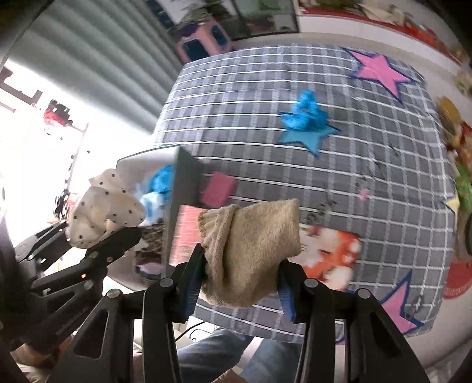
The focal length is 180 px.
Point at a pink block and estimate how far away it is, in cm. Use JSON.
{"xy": [219, 188], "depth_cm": 34.3}
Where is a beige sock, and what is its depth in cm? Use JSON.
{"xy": [253, 244], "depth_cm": 8.5}
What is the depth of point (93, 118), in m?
0.630
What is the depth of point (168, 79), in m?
1.024
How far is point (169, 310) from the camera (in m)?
0.062
